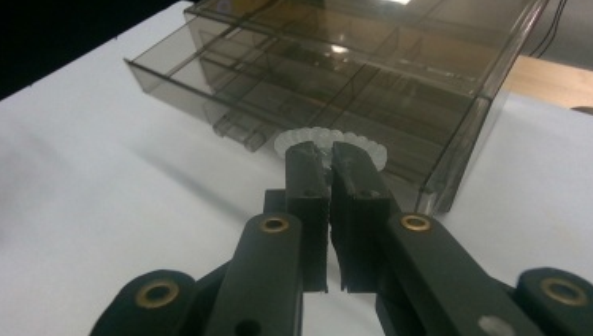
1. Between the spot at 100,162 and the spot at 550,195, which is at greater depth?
The spot at 100,162 is more distant.
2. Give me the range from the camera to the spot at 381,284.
Approximately 0.079 m.
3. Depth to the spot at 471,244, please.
It's 0.231 m away.
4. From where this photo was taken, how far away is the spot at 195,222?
Somewhere near 0.268 m.
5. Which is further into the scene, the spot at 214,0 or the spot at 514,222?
The spot at 214,0, it's more distant.
